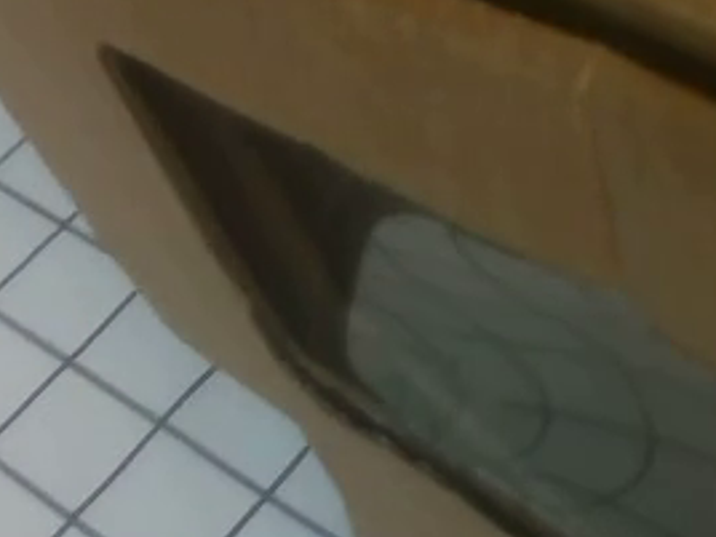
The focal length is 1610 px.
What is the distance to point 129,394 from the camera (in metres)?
0.516

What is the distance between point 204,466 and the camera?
1.603ft

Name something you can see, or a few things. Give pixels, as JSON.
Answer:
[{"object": "shoe box window", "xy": [538, 415]}]

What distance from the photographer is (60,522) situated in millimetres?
489

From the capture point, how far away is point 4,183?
0.580 metres

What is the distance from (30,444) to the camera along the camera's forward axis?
51.2 cm

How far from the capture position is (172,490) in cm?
48.6
